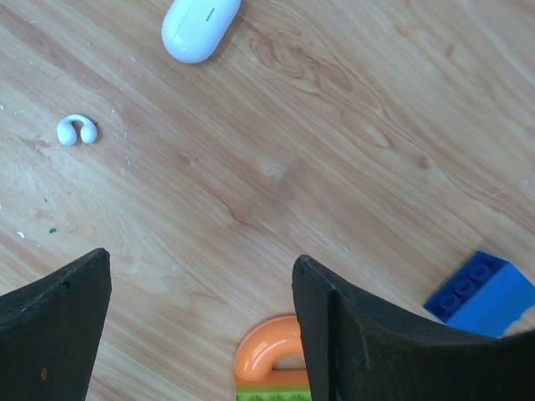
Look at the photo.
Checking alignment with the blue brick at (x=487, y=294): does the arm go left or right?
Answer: My answer: right.
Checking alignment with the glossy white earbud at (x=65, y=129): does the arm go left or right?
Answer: My answer: left.
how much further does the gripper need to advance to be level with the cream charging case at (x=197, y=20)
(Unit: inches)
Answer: 7.0 in ahead.
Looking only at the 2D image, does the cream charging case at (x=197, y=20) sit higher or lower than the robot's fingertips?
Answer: In the 2D image, the cream charging case at (x=197, y=20) appears higher than the robot's fingertips.
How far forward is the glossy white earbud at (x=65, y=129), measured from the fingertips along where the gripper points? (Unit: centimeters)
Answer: 14.0 cm or so.
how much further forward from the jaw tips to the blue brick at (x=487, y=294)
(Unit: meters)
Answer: Approx. 0.051 m.
